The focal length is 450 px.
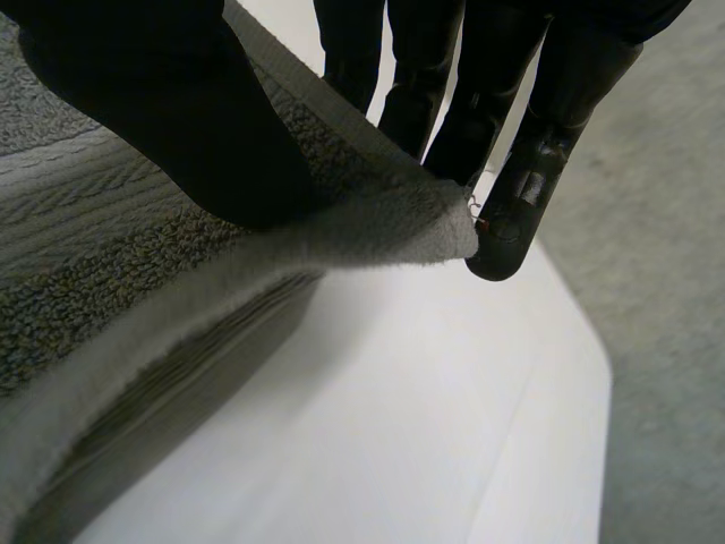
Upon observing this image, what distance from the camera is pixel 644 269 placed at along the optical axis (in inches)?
21.10

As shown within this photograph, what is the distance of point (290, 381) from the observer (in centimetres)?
20.3

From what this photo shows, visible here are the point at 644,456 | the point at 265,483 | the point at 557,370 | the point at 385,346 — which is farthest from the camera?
the point at 644,456

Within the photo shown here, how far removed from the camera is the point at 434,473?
0.25 meters

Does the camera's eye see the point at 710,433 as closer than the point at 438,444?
No

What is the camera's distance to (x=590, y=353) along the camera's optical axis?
53.6 centimetres

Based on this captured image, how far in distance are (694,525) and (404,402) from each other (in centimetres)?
62.2

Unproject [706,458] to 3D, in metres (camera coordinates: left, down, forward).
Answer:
(-0.449, 0.246, 0.571)

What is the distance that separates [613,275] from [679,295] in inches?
2.85

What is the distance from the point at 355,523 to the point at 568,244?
1.576ft

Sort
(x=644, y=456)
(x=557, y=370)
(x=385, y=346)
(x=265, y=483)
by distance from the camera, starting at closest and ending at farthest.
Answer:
1. (x=265, y=483)
2. (x=385, y=346)
3. (x=557, y=370)
4. (x=644, y=456)

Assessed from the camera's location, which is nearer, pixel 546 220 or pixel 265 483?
pixel 265 483

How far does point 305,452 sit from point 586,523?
294 mm

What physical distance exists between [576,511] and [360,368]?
25.0 cm

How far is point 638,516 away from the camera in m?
0.64

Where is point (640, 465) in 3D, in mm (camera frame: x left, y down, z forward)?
(-394, 275, 617)

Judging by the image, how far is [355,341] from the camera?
24.2 centimetres

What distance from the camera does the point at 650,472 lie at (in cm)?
61.3

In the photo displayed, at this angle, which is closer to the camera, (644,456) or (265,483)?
(265,483)

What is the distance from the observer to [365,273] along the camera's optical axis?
10.78 inches

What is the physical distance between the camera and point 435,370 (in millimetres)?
283

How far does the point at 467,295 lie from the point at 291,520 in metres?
0.22

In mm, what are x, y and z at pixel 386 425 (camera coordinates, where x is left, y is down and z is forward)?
(-15, 83, 235)
